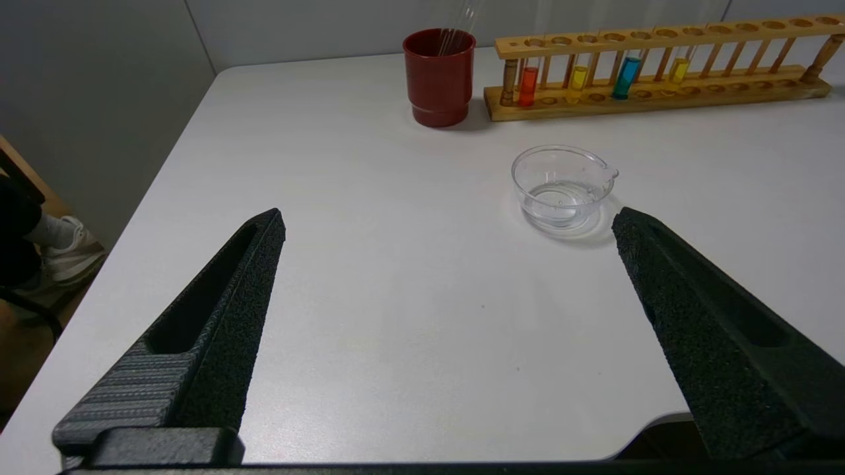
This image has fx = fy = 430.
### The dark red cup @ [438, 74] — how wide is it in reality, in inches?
2.9 inches

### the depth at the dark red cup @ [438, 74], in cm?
46.3 centimeters

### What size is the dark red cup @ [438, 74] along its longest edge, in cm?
11.4 centimeters

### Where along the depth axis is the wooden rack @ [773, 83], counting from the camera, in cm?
51.1 centimeters

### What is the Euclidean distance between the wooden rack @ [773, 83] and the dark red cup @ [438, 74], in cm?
41.1 centimeters

